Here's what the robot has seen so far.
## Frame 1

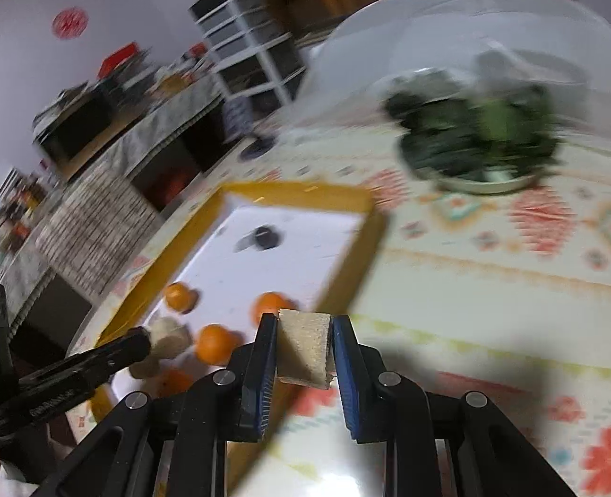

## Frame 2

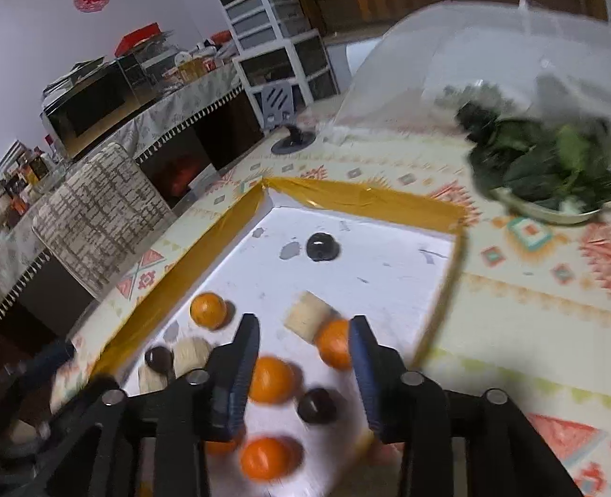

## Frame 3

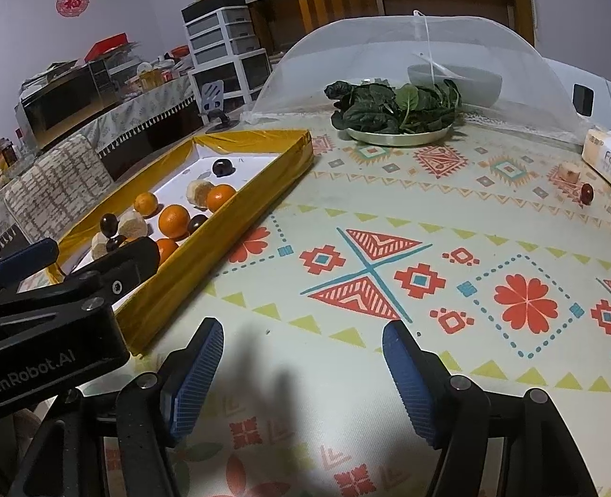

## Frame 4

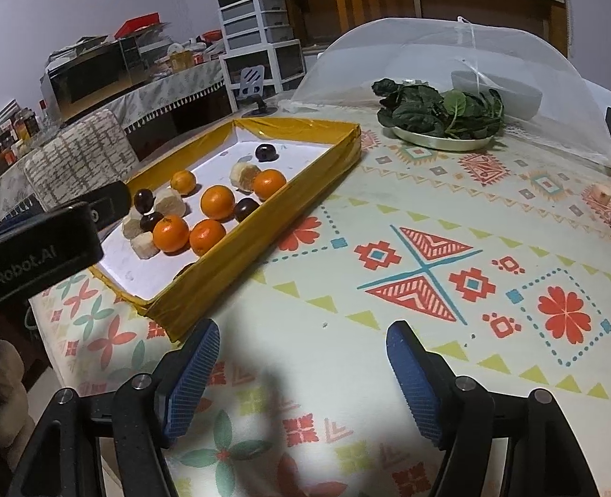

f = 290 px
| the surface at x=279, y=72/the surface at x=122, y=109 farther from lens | The surface at x=279, y=72. |
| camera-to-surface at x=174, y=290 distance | 6.7 inches. |
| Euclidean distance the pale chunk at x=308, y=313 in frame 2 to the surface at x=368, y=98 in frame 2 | 14.4 inches. |
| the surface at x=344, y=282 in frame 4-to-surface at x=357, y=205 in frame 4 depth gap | 2.7 inches. |
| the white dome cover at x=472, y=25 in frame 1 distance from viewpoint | 11.8 inches. |
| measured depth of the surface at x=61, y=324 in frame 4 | 8.3 inches. |
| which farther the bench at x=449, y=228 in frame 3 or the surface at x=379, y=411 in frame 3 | The bench at x=449, y=228 in frame 3. |
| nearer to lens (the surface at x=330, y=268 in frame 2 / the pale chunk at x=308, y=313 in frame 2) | The pale chunk at x=308, y=313 in frame 2. |
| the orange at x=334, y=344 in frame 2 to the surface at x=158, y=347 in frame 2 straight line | 5.4 inches. |
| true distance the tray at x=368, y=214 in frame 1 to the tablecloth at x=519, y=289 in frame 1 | 5.5 inches. |
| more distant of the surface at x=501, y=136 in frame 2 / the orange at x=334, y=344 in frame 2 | The surface at x=501, y=136 in frame 2. |
